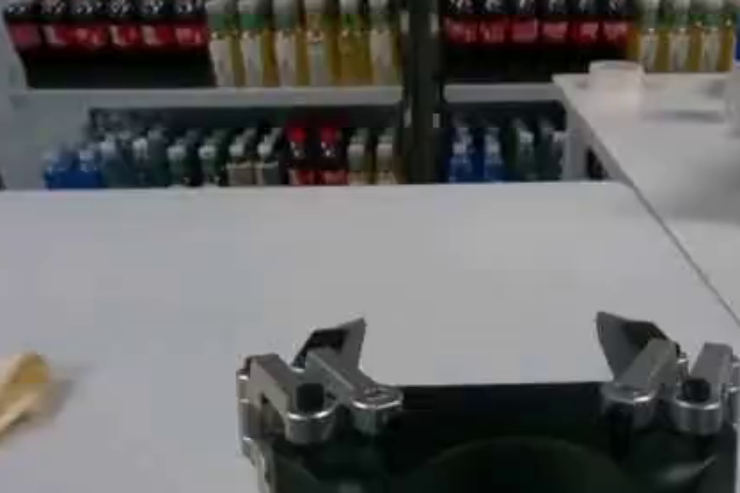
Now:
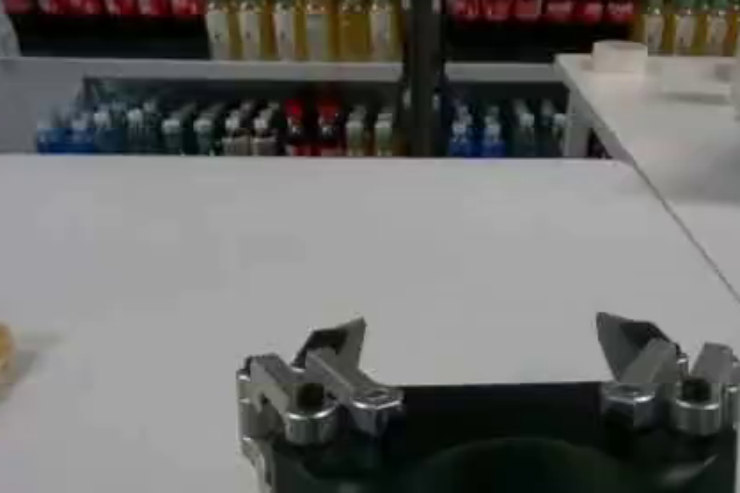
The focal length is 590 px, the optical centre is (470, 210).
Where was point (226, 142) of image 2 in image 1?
[230, 168]
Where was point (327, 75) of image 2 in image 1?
[328, 99]
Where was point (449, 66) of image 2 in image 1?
[448, 88]
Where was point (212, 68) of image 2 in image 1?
[215, 95]
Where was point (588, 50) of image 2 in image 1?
[584, 70]
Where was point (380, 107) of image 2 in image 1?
[382, 129]
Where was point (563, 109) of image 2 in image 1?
[562, 126]
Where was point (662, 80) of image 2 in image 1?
[658, 99]
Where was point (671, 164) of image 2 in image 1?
[668, 182]
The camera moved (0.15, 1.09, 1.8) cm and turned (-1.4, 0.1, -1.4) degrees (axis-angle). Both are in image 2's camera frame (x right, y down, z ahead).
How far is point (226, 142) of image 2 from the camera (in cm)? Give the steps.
In image 1: (230, 168)
Lens distortion: small
Without the rotation = (230, 168) rotated by (1.4, -0.1, 1.4) degrees = (230, 148)
Disparity in y = 148 - 142 = 6 px, too small to triangulate
Estimated depth: about 138.0 cm
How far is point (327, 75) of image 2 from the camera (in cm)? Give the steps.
In image 1: (328, 99)
Lens distortion: small
Without the rotation = (328, 99) rotated by (1.4, -0.1, 1.4) degrees = (329, 80)
Disparity in y = 80 - 75 = 5 px, too small to triangulate
Estimated depth: about 133.6 cm
